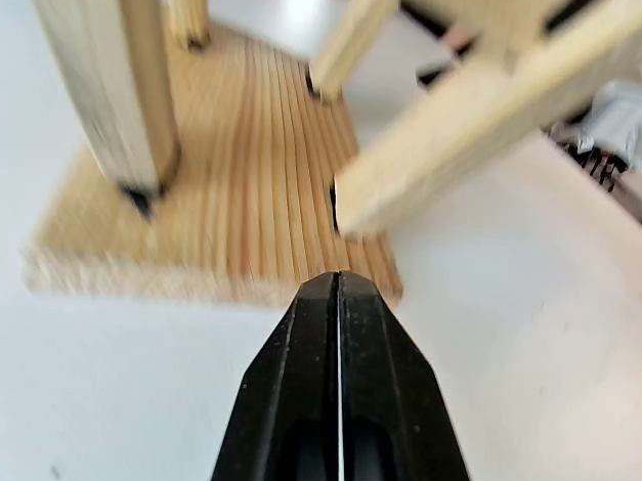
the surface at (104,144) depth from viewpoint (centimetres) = 10.6
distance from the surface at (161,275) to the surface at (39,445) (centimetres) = 5.8
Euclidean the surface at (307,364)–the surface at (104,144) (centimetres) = 9.9
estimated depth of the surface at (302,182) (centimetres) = 17.1
